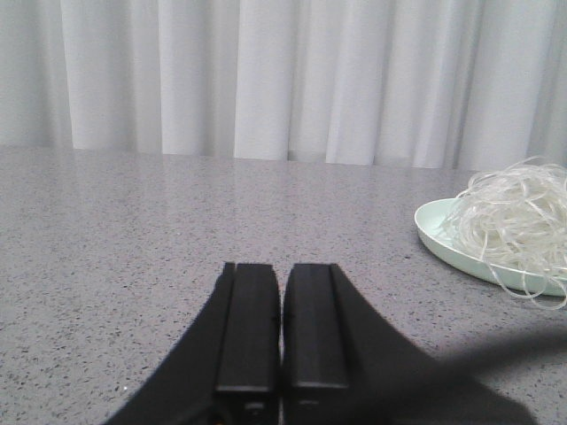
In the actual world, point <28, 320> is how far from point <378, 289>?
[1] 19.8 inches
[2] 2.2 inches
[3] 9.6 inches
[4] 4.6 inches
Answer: [3] 9.6 inches
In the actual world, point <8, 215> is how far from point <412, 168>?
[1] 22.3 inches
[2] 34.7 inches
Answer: [1] 22.3 inches
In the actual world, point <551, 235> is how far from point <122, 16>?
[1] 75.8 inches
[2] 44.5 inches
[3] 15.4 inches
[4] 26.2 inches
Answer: [4] 26.2 inches
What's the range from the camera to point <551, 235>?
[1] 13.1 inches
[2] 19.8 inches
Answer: [1] 13.1 inches
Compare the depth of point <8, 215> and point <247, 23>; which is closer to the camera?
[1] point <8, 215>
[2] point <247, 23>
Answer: [1] point <8, 215>
